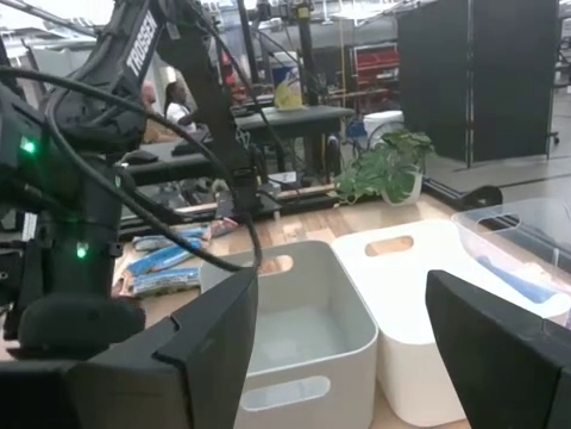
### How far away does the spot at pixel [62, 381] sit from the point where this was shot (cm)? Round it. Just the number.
4

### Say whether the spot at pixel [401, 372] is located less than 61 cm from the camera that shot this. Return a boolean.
true

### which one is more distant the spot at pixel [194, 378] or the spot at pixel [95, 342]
spot at pixel [95, 342]

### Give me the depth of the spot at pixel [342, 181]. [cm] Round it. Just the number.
75

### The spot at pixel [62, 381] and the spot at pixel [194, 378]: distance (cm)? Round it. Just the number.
3

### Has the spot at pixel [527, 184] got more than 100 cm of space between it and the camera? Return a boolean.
true

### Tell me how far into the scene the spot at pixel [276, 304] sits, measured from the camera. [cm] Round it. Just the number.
44

